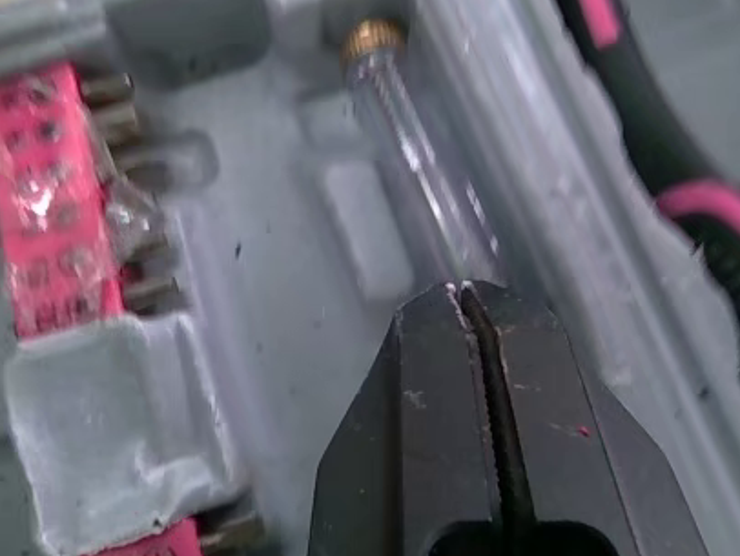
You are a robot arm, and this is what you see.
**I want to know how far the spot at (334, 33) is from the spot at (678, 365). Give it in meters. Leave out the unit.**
0.079

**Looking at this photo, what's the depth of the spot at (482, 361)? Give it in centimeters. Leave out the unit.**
7.9

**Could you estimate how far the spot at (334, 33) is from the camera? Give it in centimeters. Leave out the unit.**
12.5

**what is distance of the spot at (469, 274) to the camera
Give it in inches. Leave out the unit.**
4.4

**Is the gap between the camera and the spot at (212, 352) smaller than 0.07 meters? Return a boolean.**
false

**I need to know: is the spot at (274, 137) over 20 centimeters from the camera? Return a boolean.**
false

